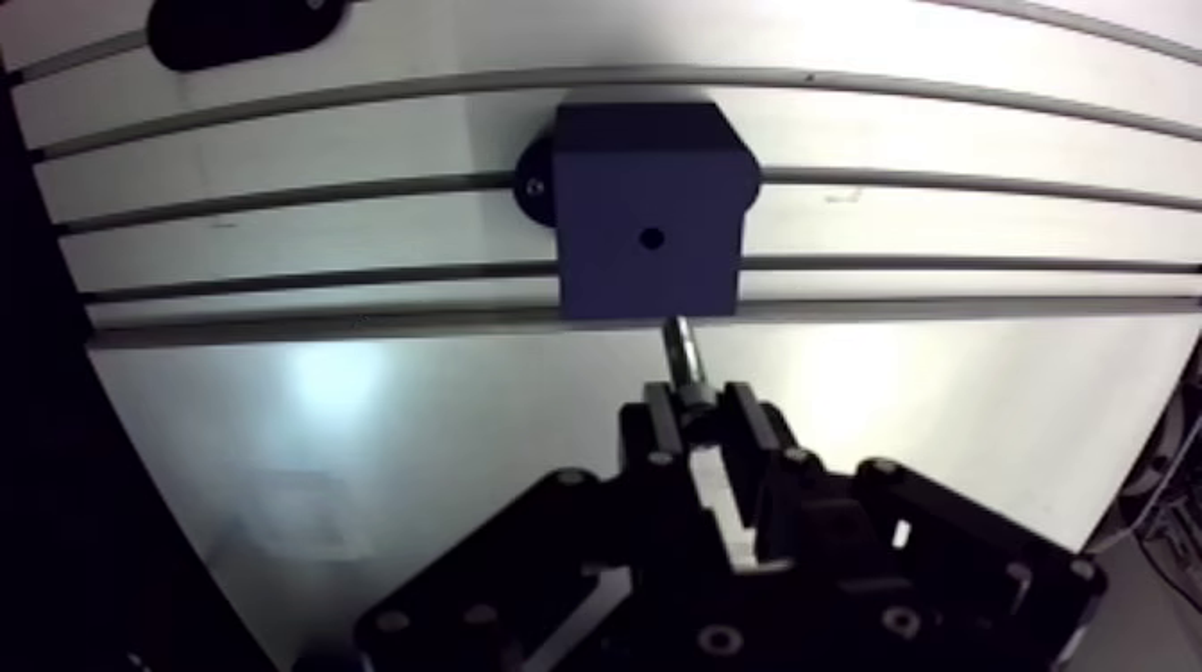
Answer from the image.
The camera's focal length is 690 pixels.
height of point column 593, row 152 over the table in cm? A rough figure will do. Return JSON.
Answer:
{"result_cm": 7}
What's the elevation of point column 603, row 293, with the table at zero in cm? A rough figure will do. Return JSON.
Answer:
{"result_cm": 7}
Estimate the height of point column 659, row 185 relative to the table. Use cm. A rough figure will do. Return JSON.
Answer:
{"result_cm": 7}
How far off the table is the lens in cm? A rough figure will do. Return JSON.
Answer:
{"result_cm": 31}
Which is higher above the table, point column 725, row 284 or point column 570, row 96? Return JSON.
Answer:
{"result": "point column 725, row 284"}
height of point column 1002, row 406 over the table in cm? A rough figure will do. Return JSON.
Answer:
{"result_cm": 0}
